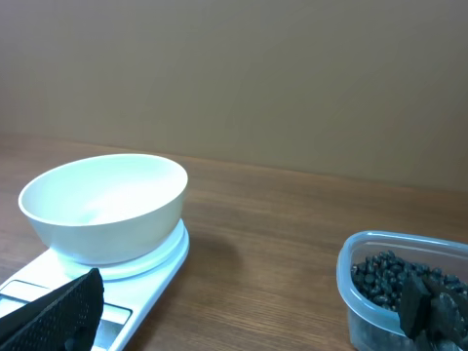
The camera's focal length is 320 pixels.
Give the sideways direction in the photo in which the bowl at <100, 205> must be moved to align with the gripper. Right.
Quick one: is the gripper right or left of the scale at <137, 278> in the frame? Right.
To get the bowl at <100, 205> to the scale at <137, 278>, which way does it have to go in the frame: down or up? Down.
